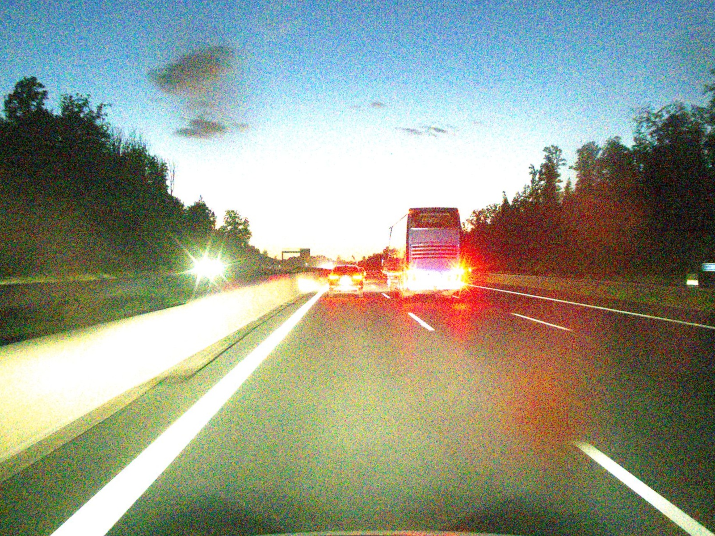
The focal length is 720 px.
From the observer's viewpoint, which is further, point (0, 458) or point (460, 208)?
point (460, 208)

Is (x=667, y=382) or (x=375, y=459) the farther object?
(x=667, y=382)

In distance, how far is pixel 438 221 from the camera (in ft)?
119

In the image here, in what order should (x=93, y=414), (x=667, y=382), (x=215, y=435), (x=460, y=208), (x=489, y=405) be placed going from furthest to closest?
(x=460, y=208) → (x=667, y=382) → (x=489, y=405) → (x=93, y=414) → (x=215, y=435)

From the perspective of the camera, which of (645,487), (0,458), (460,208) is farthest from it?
(460,208)

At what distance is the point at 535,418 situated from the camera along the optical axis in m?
7.38

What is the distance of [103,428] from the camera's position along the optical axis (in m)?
6.86

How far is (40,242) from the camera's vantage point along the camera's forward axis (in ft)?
220

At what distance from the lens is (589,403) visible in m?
8.26

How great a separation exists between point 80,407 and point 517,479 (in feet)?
14.4

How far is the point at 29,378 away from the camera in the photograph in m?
6.54

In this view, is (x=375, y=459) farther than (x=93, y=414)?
No

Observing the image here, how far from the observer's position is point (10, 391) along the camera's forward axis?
6134 mm

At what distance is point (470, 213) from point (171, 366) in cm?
2180

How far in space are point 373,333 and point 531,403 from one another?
855cm

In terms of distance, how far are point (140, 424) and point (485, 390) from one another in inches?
170

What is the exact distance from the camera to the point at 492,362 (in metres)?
11.8

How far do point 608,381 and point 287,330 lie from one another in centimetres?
907

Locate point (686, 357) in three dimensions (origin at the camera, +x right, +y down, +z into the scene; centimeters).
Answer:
(568, 148, 1247)

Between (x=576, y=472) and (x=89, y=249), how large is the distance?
78.6 meters

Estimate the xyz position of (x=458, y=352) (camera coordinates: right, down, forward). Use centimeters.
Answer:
(183, 146, 1305)

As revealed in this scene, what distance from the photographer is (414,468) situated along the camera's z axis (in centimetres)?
559

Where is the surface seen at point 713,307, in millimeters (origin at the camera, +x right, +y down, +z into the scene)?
(12227, 1316, 24756)
